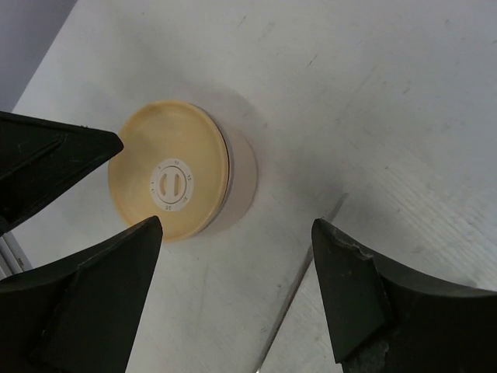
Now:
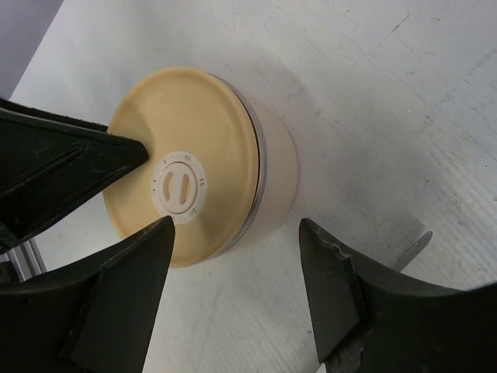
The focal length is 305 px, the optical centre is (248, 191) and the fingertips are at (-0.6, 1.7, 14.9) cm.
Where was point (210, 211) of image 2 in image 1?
[196, 199]
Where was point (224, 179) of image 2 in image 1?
[205, 177]
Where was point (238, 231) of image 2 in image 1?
[216, 213]
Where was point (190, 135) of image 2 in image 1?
[178, 147]
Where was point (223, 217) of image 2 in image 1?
[206, 204]
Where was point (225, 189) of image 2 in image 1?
[207, 184]
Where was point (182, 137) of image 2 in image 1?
[172, 148]
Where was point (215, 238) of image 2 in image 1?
[201, 220]
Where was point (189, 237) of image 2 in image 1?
[182, 219]
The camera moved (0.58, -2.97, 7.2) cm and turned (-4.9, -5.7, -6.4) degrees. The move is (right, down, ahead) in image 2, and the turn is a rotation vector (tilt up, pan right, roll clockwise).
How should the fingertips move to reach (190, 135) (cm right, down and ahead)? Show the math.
Match in image 1: (178, 147)
Lens distortion: small
Without the rotation = (178, 147) rotated by (4.9, 5.7, 6.4) degrees = (215, 115)
Shift in x = 215 − 190 = 25 px
Pixels from centre = 215 − 248 = -33 px
Depth = (focal length × move right − pixels from centre × move ahead) / shift = (305 × 0.58 − (-33) × 7.2) / 25 = (176.9 − (-237.6)) / 25 = 414.5 / 25 = 16.6 cm
Right of the camera = (x − centre x) × depth / focal length = (190 − 248) × 16.6 / 305 = -3.2 cm
Down from the camera = (y − centre y) × depth / focal length = (135 − 191) × 16.6 / 305 = -3.0 cm
Offset = (right, down, depth) − fingertips = (-3.2, -3.0, 16.6) − (-0.6, 1.7, 14.9) = (-2.6, -4.7, 1.7) cm
If I closed now, would that point be between the fingertips? no
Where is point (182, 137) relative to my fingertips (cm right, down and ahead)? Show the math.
Match in image 1: (172, 148)
Lens distortion: small
Without the rotation = (172, 148) rotated by (4.9, 5.7, 6.4) degrees = (209, 116)
Shift in x = 209 − 182 = 27 px
Pixels from centre = 209 − 248 = -39 px
Depth = (focal length × move right − pixels from centre × move ahead) / shift = (305 × 0.58 − (-39) × 7.2) / 27 = (176.9 − (-280.8)) / 27 = 457.7 / 27 = 17.0 cm
Right of the camera = (x − centre x) × depth / focal length = (182 − 248) × 17.0 / 305 = -3.7 cm
Down from the camera = (y − centre y) × depth / focal length = (137 − 191) × 17.0 / 305 = -3.0 cm
Offset = (right, down, depth) − fingertips = (-3.7, -3.0, 17.0) − (-0.6, 1.7, 14.9) = (-3.1, -4.7, 2.1) cm
If I closed now, would that point be between the fingertips? no
